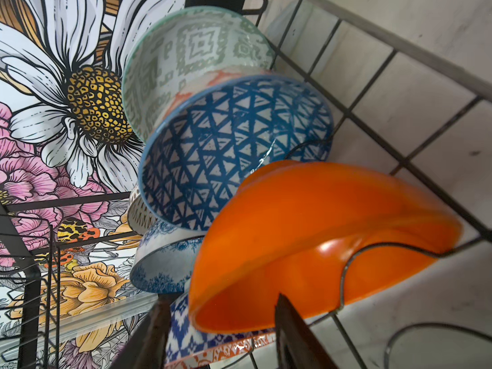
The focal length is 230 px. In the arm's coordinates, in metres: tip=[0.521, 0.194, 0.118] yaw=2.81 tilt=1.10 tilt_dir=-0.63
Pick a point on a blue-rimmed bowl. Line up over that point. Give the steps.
Blue-rimmed bowl: at (168, 244)
Going straight down, the gripper lands at: (341, 256)
Gap right in the image ≈ -0.094 m
Gap up in the image ≈ -0.015 m (measured in the arm's xy plane; from this camera angle, the point appears above the landing spot)
Image right, in the arm's axes = (cos(yaw), sin(yaw)) = (cos(2.81), sin(2.81)) = (-0.946, 0.326)
Image up, in the arm's axes = (-sin(yaw), cos(yaw)) = (-0.326, -0.946)
Move = gap right × image right + gap up × image up = -0.094 × (-0.946, 0.326) + (-0.015) × (-0.326, -0.946) = (0.094, -0.016) m
Goal = tip + move = (0.521, 0.194) + (0.094, -0.016) = (0.615, 0.178) m
Distance to move = √(0.094² + (-0.016)²) = 0.095 m
Lined up before the move (within 0.02 m)? 0.095 ≥ 0.02, so no
